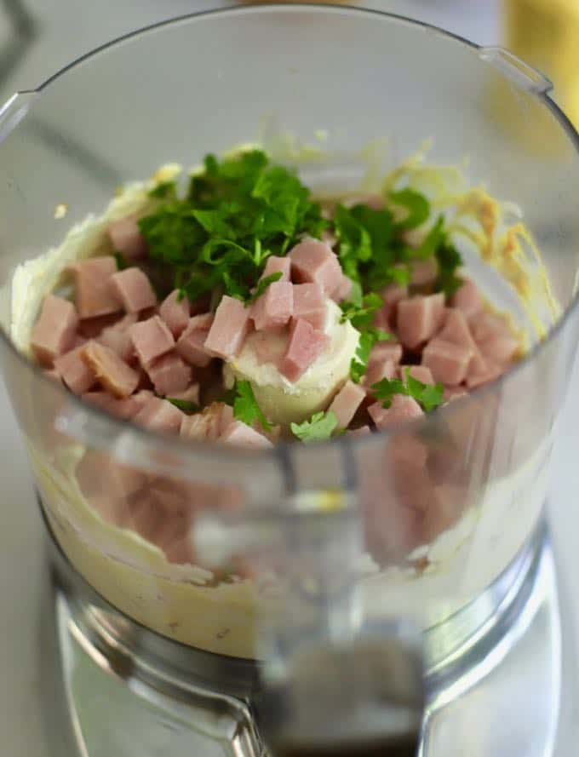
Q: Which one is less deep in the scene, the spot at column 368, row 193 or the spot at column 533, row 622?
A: the spot at column 533, row 622
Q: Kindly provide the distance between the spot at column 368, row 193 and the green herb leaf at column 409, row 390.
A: Roughly 108 mm.
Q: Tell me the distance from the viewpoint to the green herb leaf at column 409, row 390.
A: Approximately 390 mm.
